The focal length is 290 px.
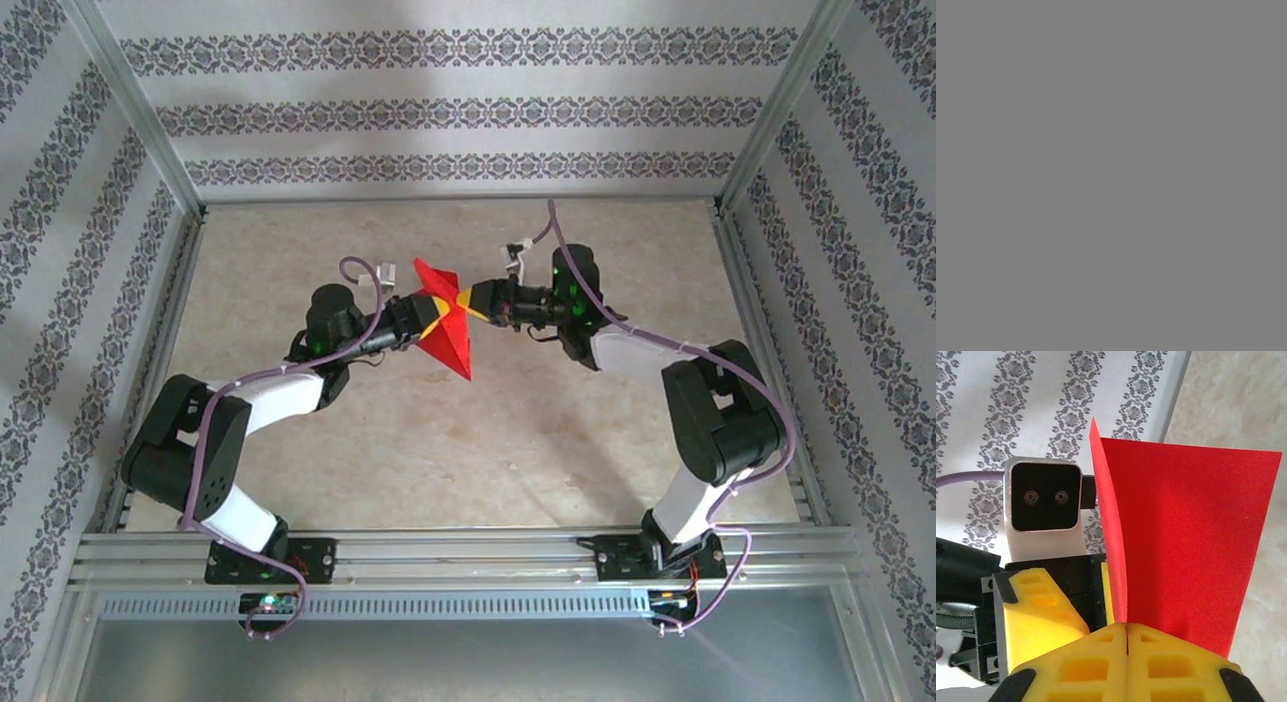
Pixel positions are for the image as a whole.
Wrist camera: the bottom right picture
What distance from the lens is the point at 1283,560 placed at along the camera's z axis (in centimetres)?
26.8

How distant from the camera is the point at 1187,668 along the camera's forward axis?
67 mm

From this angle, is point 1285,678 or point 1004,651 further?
point 1285,678

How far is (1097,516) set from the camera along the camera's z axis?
0.72m

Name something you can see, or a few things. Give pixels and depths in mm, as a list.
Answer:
- red paper [1190,534]: 99 mm

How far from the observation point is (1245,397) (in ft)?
1.26

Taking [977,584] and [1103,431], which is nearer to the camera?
[977,584]

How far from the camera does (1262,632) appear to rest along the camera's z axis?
0.27m

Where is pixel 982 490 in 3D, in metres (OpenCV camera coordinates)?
(-0.268, -0.074, 0.608)

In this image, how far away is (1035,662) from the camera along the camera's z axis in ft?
0.22

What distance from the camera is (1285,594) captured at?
10.16 inches

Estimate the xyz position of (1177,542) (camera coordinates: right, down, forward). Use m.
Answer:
(0.023, 0.005, 0.099)

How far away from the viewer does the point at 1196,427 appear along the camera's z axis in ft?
1.65

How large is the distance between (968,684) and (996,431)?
51.2cm

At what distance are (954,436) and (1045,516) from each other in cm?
53.3

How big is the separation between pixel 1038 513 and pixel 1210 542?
11.4 cm

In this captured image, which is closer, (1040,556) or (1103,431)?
(1040,556)

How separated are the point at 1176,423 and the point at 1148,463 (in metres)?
0.55
